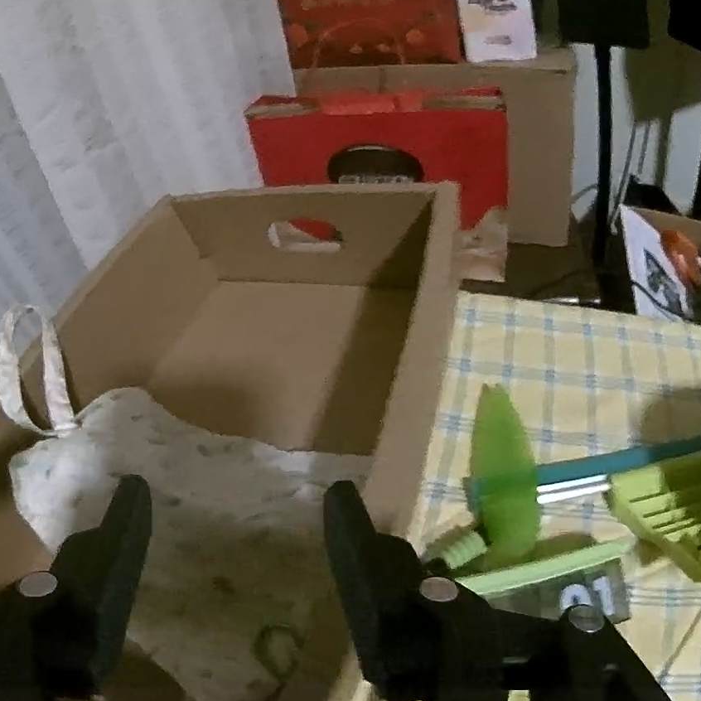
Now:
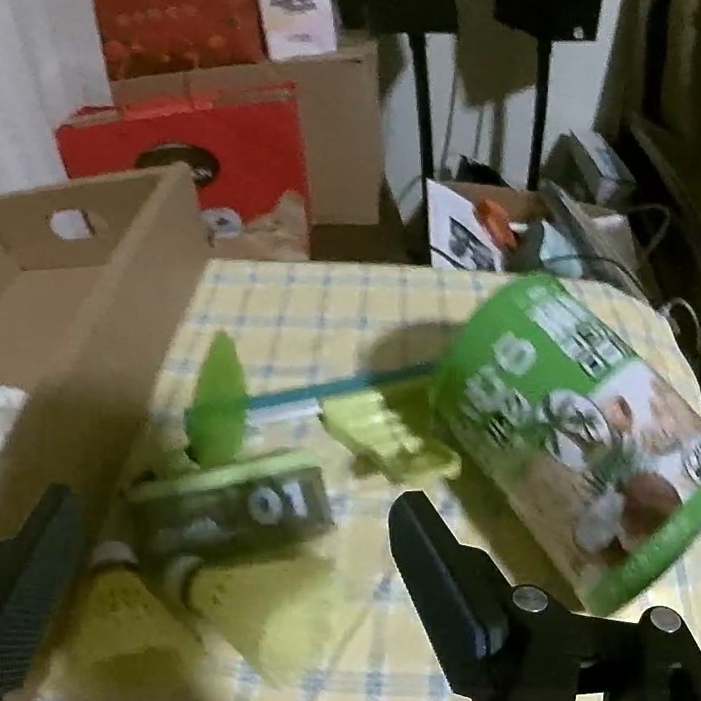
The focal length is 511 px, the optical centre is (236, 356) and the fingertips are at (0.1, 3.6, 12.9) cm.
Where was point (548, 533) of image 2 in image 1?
out of view
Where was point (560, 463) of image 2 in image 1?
out of view
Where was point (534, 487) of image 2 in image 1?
out of view
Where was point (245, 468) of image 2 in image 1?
[558, 562]
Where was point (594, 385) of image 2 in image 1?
out of view
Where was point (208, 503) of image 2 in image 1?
[521, 600]
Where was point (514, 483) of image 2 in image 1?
out of view
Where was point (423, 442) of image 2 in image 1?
out of view
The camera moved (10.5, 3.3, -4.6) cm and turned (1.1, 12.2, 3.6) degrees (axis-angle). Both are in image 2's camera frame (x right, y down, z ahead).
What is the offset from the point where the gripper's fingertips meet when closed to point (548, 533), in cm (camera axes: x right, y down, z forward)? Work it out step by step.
Match in image 1: out of view, so can't triangulate
Estimated depth ~ 17.9 cm
Right of the camera ~ 13.3 cm
Down from the camera ~ 7.5 cm
Offset = (right, down, depth) - fingertips = (13.3, 7.5, 17.9) - (0.1, 3.6, 12.9) = (13.2, 3.9, 5.0) cm
Would closing now pinch that exact spot? no
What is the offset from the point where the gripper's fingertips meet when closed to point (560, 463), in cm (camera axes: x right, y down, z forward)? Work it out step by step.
Match in image 1: out of view, so can't triangulate
Estimated depth ~ 17.2 cm
Right of the camera ~ 13.0 cm
Down from the camera ~ 4.3 cm
Offset = (right, down, depth) - fingertips = (13.0, 4.3, 17.2) - (0.1, 3.6, 12.9) = (12.9, 0.7, 4.3) cm
Would closing now pinch that exact spot? no
